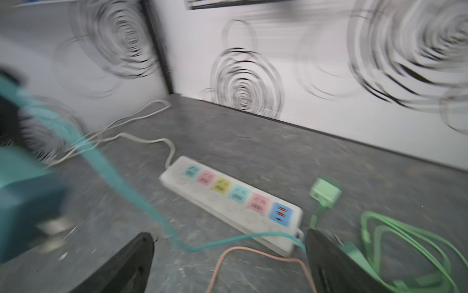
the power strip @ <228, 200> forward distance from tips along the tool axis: 0.18 m
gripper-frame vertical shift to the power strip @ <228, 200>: down 0.14 m
